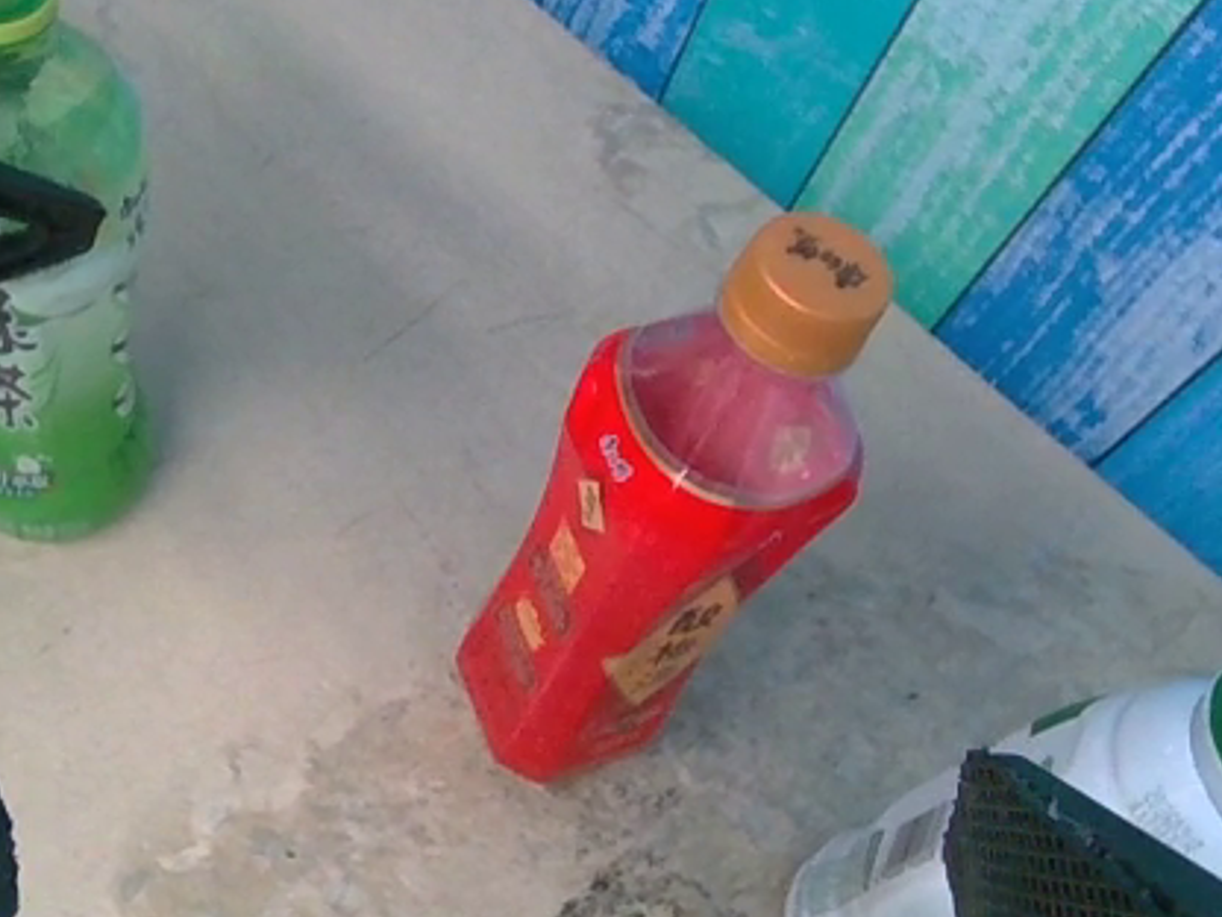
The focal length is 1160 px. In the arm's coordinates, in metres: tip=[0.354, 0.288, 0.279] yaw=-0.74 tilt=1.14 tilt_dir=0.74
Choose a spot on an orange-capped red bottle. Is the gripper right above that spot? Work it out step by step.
Orange-capped red bottle: pixel (656, 539)
Going straight down, the gripper lands: below the image
Error right in the image ≈ 0.063 m
Error up in the image ≈ 0.103 m
Image right, in the arm's axes = (cos(yaw), sin(yaw)) = (cos(-0.74), sin(-0.74)) = (0.738, -0.674)
Image up, in the arm's axes = (-sin(yaw), cos(yaw)) = (0.674, 0.738)
Move = error right × image right + error up × image up = 0.063 × (0.738, -0.674) + 0.103 × (0.674, 0.738) = (0.116, 0.034) m
New position = tip + move = (0.354, 0.288) + (0.116, 0.034) = (0.470, 0.322) m
Distance to move = √(0.116² + 0.034²) = 0.121 m
Lined up (within 0.02 m)? 0.121 ≥ 0.02, so no
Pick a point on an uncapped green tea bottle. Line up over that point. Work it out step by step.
Uncapped green tea bottle: pixel (39, 362)
Going straight down, the gripper lands: below the image
Error right in the image ≈ -0.092 m
Error up in the image ≈ 0.176 m
Image right, in the arm's axes = (cos(yaw), sin(yaw)) = (cos(-0.74), sin(-0.74)) = (0.738, -0.674)
Image up, in the arm's axes = (-sin(yaw), cos(yaw)) = (0.674, 0.738)
Move = error right × image right + error up × image up = -0.092 × (0.738, -0.674) + 0.176 × (0.674, 0.738) = (0.051, 0.192) m
New position = tip + move = (0.354, 0.288) + (0.051, 0.192) = (0.405, 0.480) m
Distance to move = √(0.051² + 0.192²) = 0.199 m
Already lined up (within 0.02 m)? 0.199 ≥ 0.02, so no
